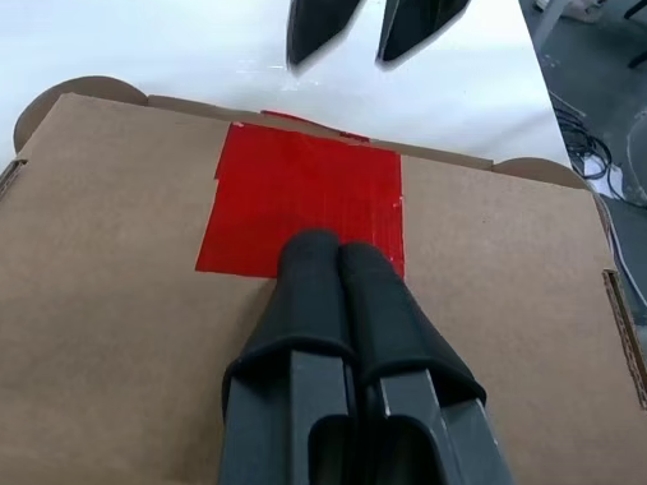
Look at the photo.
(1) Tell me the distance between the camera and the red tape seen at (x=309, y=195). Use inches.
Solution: Approx. 4.8 inches.
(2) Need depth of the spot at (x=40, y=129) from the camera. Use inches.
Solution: Approx. 4.9 inches.
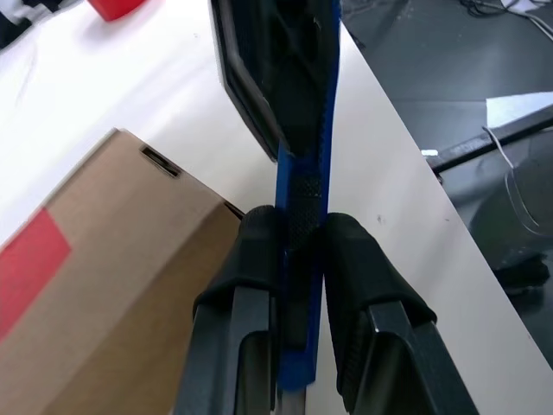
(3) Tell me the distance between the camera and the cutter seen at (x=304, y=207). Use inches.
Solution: Approx. 3.6 inches.
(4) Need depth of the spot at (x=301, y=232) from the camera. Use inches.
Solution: Approx. 3.6 inches.
